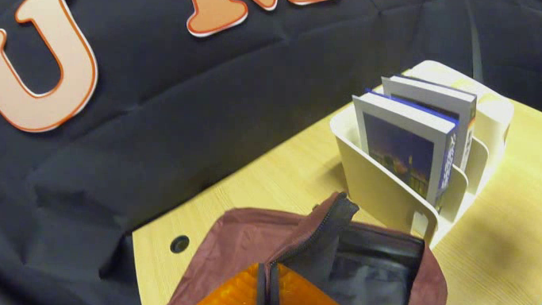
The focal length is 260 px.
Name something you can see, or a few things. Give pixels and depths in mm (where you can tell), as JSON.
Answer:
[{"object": "wooden table", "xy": [505, 256]}, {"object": "white bookshelf", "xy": [379, 193], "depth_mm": 392}, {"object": "maroon schoolbag", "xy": [236, 249], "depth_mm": 394}]

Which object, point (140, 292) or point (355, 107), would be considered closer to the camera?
point (355, 107)

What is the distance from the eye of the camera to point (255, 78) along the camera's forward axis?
531 mm

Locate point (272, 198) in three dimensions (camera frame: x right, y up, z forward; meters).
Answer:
(0.004, -0.121, 0.576)

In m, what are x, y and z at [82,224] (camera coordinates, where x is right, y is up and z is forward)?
(-0.460, -0.193, 0.473)

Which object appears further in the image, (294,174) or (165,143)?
(294,174)

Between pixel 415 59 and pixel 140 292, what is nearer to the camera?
pixel 140 292

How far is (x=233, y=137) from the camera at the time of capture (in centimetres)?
59.8

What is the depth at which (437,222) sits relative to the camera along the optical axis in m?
0.276

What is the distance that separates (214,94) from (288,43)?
21.0 cm

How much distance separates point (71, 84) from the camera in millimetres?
329

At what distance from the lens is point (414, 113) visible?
280 mm

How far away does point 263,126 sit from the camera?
2.067 ft

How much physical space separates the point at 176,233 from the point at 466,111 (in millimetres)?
650

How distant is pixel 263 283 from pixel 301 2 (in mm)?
570

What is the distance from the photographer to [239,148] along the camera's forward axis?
629 mm

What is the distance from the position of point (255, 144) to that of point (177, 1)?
42.9 cm

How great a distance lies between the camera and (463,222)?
1.133 feet
